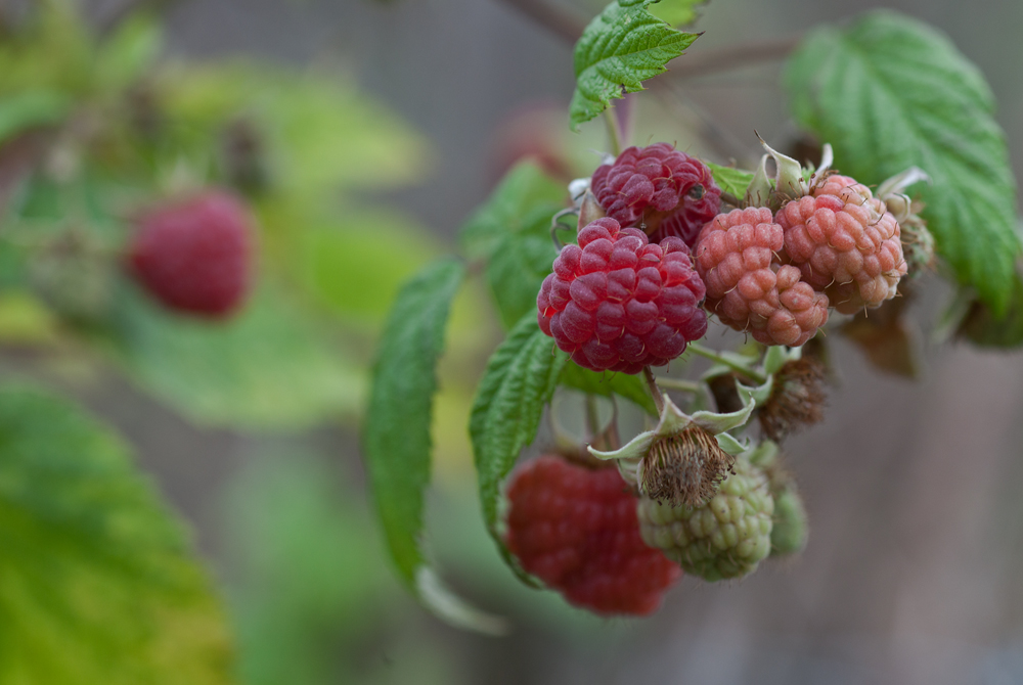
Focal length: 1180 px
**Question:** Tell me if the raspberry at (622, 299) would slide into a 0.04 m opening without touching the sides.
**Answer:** yes

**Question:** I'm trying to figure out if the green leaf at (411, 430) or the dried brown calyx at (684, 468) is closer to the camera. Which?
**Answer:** The dried brown calyx.

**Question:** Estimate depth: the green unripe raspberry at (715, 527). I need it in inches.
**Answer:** Roughly 4.8 in.

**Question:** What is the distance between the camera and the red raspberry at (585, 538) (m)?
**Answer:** Somewhere near 0.142 m.

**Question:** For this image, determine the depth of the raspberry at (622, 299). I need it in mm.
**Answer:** Roughly 112 mm from the viewpoint.

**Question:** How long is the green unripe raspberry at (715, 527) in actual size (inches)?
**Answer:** I make the green unripe raspberry at (715, 527) about 0.5 in.

